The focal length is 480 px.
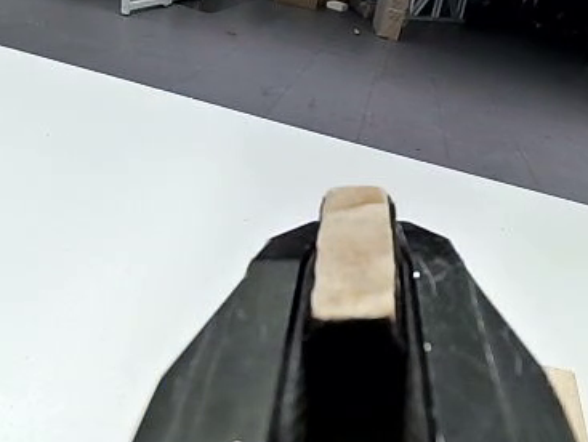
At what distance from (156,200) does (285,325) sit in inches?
10.70

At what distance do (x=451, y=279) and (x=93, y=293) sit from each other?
217 millimetres

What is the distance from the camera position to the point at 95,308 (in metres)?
0.24

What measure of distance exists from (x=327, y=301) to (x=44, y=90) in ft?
1.41

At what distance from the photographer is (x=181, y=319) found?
0.796 feet

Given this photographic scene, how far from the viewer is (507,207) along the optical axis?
0.40m

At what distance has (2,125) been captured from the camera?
36.8 cm

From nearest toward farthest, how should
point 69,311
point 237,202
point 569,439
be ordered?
point 569,439
point 69,311
point 237,202

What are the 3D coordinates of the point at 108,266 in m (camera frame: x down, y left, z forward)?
(0.023, 0.093, 0.267)

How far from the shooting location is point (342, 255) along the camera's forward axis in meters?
0.07

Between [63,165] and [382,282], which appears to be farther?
[63,165]

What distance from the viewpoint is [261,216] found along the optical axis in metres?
0.33

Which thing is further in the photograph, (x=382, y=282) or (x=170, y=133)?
(x=170, y=133)

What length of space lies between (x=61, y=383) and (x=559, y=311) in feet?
0.89

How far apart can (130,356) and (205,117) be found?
26.1 centimetres

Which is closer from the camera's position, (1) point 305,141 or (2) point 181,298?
(2) point 181,298

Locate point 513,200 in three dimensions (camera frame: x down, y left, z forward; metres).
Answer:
(-0.018, -0.196, 0.408)

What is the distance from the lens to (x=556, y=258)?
340mm

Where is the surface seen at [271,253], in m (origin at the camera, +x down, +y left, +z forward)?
(0.005, 0.003, 0.080)

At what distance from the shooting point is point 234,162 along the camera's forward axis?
38.1cm

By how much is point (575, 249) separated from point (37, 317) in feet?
1.17

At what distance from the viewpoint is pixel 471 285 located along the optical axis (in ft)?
0.22

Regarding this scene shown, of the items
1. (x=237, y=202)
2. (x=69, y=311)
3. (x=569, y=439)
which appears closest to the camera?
(x=569, y=439)
